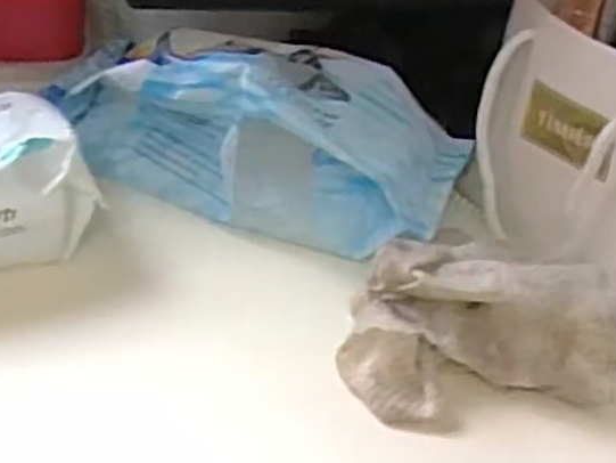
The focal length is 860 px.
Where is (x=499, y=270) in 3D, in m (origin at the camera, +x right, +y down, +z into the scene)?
(0.082, 0.017, 0.373)

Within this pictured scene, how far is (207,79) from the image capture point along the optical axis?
44.2 cm

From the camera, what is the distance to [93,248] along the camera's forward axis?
1.384ft

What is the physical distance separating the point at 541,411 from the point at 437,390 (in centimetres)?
4.6

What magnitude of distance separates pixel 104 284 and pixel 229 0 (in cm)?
37.8

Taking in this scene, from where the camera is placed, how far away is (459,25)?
746 mm

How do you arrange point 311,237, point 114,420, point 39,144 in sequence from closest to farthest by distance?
point 114,420 < point 39,144 < point 311,237

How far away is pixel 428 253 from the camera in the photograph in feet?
1.30

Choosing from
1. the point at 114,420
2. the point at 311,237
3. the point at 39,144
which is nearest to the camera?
the point at 114,420

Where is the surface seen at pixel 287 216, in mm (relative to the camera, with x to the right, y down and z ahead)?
(-11, -8, 449)

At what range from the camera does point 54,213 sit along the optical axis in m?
0.39

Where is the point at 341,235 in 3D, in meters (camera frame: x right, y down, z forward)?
(0.017, 0.002, 0.451)

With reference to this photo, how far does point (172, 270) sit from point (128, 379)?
7.0 cm

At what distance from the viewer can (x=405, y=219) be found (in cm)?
43.5

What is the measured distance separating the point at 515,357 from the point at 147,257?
0.18 meters

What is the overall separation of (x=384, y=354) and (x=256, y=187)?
0.13m

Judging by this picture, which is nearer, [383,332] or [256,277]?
[383,332]

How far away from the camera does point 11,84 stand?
0.49 m

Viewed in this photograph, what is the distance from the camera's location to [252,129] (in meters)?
0.44

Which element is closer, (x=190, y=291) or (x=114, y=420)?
(x=114, y=420)

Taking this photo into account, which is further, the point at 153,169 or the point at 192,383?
the point at 153,169

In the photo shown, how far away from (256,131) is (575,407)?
201mm

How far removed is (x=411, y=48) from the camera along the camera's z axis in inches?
29.44
